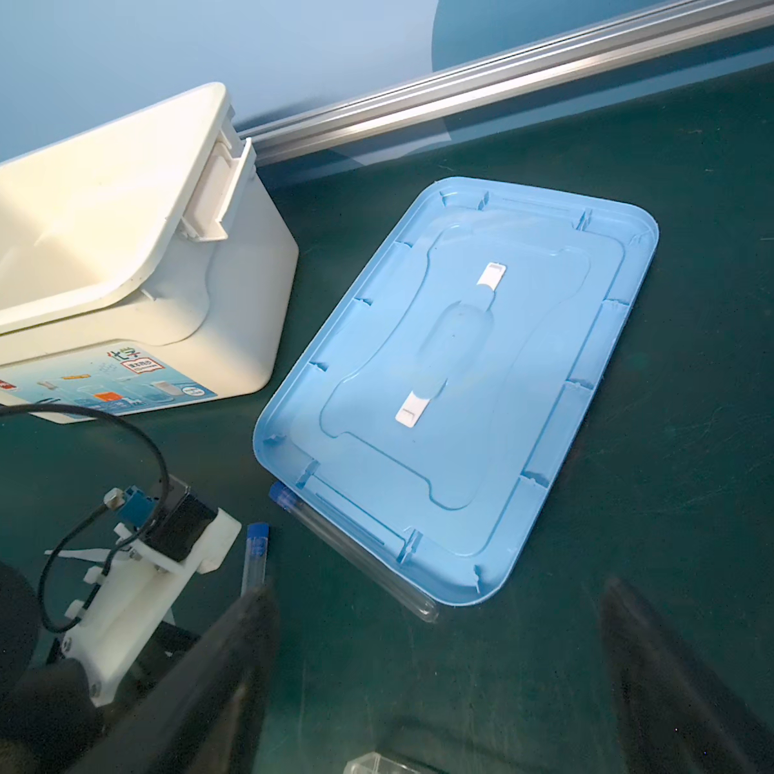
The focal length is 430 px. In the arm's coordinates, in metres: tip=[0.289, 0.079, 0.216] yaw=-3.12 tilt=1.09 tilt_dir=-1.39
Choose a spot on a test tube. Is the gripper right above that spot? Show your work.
Test tube: at (259, 530)
Going straight down, the gripper lands at: (527, 645)
Offset right in the picture ≈ -0.200 m
Offset up in the picture ≈ 0.076 m
Picture right, in the arm's axes = (cos(yaw), sin(yaw)) = (cos(-3.12), sin(-3.12)) = (-1.000, -0.022)
Picture up, in the arm's axes = (-sin(yaw), cos(yaw)) = (0.022, -1.000)
Move = offset right × picture right + offset up × picture up = -0.200 × (-1.000, -0.022) + 0.076 × (0.022, -1.000) = (0.202, -0.072) m
Target = tip + move = (0.289, 0.079) + (0.202, -0.072) = (0.491, 0.007) m
Length of the move = √(0.202² + (-0.072)²) = 0.214 m
Lined up (within 0.02 m)? 0.214 ≥ 0.02, so no
